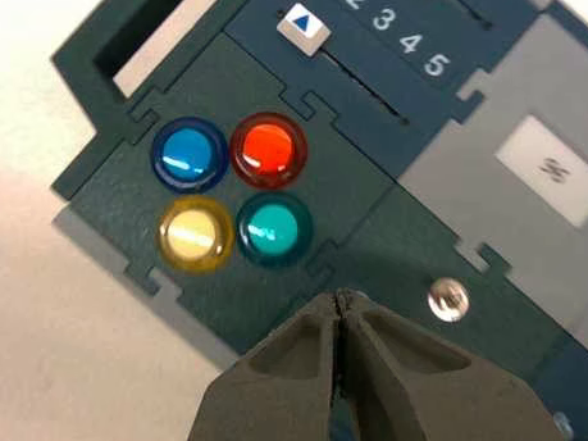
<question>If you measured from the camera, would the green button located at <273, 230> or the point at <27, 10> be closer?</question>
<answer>The green button located at <273, 230>.</answer>
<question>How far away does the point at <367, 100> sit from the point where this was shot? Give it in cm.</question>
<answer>23.5 cm.</answer>
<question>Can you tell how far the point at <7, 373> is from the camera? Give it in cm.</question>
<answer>31.9 cm.</answer>
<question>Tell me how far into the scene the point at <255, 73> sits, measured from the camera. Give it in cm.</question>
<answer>23.4 cm.</answer>
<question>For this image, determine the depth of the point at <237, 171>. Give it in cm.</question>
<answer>23.2 cm.</answer>
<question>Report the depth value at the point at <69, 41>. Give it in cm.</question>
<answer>23.5 cm.</answer>
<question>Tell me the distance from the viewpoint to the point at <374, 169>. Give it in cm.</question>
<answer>23.4 cm.</answer>
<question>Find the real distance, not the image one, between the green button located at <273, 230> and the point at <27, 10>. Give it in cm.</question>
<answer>22.1 cm.</answer>
